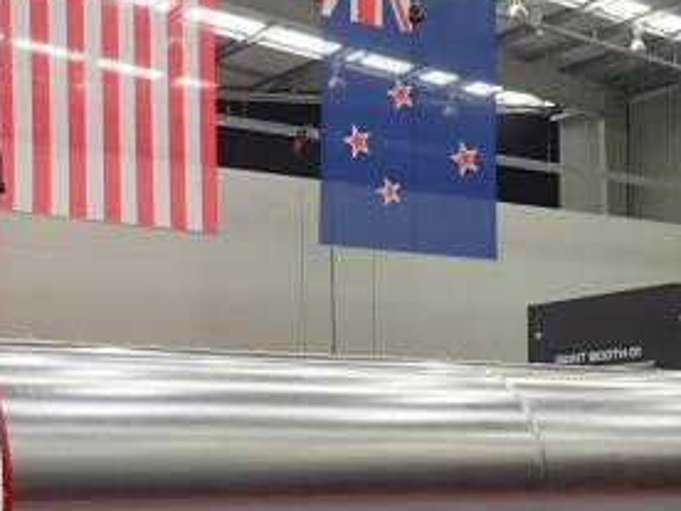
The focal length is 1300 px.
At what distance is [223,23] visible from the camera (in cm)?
1291

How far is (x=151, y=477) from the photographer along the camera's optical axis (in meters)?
3.09

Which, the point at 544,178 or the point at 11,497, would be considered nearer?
the point at 11,497

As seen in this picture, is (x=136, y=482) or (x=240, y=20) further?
(x=240, y=20)

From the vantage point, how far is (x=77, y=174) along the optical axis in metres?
5.93

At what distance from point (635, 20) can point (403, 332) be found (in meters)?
5.54

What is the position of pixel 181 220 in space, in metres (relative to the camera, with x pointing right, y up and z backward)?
(-0.76, 0.16, -6.24)

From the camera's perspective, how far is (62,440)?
3034 millimetres

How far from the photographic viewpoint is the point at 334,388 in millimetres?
3517

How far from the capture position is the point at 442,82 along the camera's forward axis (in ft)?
23.8

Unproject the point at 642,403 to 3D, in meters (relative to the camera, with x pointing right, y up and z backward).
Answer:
(0.93, -0.46, -3.95)

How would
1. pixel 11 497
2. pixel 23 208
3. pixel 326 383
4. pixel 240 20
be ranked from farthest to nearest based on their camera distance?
pixel 240 20 > pixel 23 208 > pixel 326 383 > pixel 11 497

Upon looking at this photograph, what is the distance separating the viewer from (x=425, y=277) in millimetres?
10735

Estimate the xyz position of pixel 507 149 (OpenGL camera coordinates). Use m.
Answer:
(2.14, 1.35, -16.70)

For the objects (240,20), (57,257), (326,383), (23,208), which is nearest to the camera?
(326,383)

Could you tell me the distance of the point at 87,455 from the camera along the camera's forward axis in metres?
3.04

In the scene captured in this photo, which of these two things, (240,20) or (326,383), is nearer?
(326,383)

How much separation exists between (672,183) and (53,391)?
1159cm

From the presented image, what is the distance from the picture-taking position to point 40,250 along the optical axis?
8.76m

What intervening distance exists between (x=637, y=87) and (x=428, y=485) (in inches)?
543

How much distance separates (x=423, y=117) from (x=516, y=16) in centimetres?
618

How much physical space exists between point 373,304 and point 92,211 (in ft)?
15.5

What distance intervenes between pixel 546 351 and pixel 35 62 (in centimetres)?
523
